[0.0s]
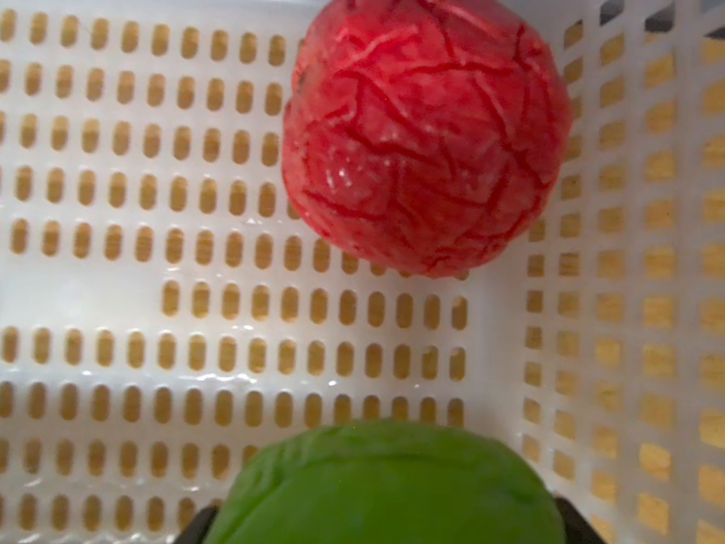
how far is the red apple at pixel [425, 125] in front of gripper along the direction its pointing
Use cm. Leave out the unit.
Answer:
3.0
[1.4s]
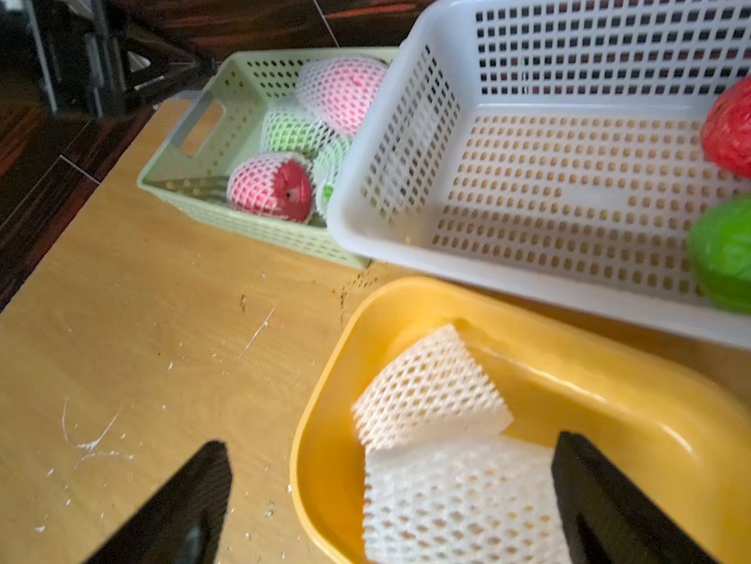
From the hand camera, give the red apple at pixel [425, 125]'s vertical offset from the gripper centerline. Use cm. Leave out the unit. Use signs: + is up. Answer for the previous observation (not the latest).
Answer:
6.8
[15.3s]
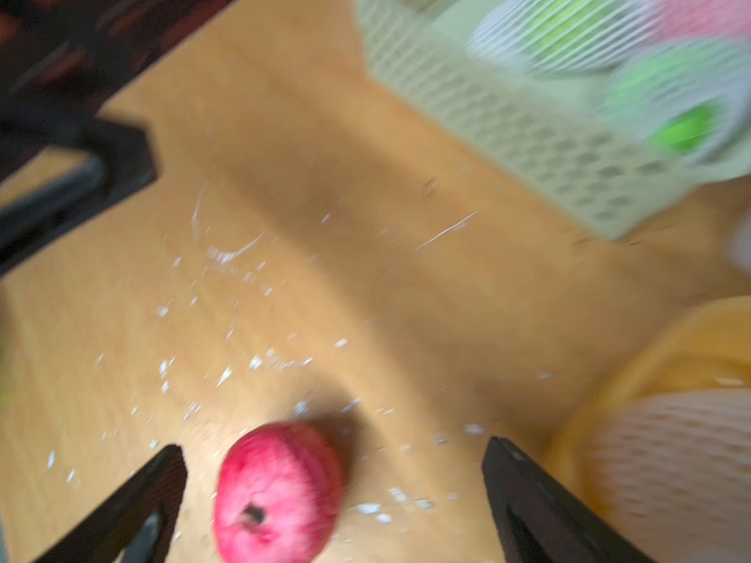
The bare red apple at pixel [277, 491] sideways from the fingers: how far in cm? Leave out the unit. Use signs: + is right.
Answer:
-2.7
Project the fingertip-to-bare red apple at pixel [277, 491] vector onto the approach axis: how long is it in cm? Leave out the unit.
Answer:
3.4
